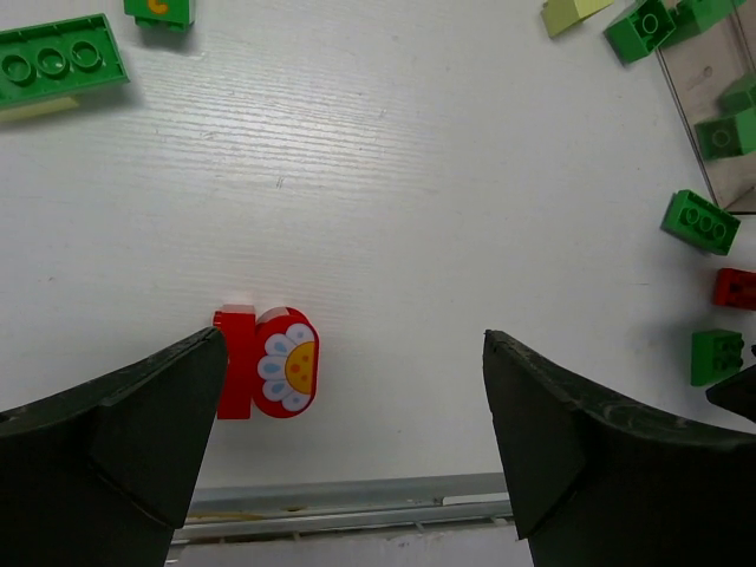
If the robot picked up the green lego at x=717, y=349, it would carry it to the green brick at x=56, y=59 by moving it to the left in the frame.
The horizontal direction the green brick at x=56, y=59 must move in the image to reach the red lego at x=736, y=284 is right.
toward the green lego at x=717, y=349, the camera-relative depth direction for the green brick at x=56, y=59: farther
The green brick at x=56, y=59 is the target; the vertical direction the green lego at x=717, y=349 needs to travel in the image is up.
The vertical direction in the picture that takes the green brick at x=56, y=59 to the red lego at x=736, y=284 is down.
depth from camera, the red lego at x=736, y=284 vs the green brick at x=56, y=59: farther
